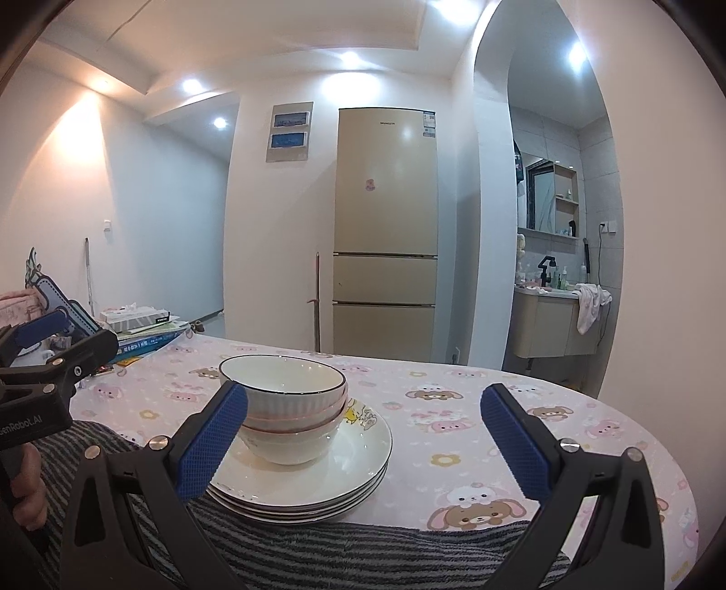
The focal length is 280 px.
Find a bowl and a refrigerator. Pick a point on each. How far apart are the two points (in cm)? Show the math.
Bowl: at (276, 447), depth: about 19.8 cm
Refrigerator: at (386, 177), depth: about 128.7 cm
Gap across the image: about 77.0 cm
Depth gap = 128.7 - 19.8 = 108.9 cm
Distance = sqrt(gap across the image^2 + depth gap^2) = sqrt(77.0^2 + 108.9^2) = 133.4 cm
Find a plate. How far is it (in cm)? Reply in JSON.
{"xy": [359, 451], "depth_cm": 26.4}
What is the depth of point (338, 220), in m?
1.34
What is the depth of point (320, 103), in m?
1.68
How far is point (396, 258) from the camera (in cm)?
134.8
